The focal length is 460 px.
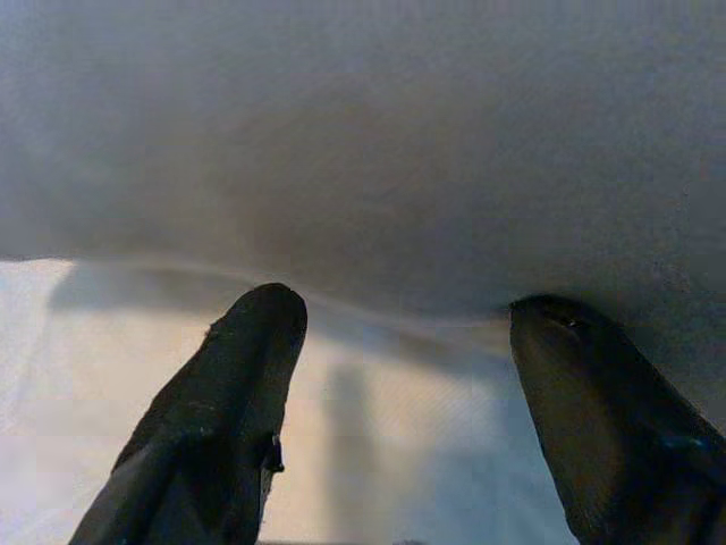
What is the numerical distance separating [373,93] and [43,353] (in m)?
0.235

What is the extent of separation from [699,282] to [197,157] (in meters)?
0.091

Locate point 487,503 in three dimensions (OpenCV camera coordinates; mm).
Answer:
(38, 76, 151)

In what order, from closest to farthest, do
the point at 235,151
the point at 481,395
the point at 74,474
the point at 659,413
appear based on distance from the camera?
the point at 659,413, the point at 235,151, the point at 481,395, the point at 74,474

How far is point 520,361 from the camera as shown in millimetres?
88

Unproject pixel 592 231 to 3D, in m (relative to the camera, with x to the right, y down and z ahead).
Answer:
(0.036, -0.007, 0.075)

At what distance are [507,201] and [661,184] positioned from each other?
0.022 metres

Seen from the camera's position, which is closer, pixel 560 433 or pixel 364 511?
pixel 560 433

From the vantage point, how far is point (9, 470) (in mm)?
212

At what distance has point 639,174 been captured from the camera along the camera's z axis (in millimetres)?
67

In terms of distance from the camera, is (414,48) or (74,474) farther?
(74,474)

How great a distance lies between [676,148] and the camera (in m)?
0.064

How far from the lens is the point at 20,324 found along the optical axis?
0.760 ft

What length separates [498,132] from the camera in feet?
0.225

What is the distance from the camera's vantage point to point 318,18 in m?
0.065

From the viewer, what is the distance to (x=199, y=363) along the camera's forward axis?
0.071m

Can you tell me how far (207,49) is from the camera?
0.075 m

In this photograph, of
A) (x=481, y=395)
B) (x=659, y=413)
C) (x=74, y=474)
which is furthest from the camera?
(x=74, y=474)

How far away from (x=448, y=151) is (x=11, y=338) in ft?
0.857

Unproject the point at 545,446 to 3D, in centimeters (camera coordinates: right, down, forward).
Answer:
(3.1, 3.1, 8.3)

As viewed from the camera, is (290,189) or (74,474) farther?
(74,474)

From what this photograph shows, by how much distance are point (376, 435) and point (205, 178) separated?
11.0 cm

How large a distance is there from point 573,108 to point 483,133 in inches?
0.50
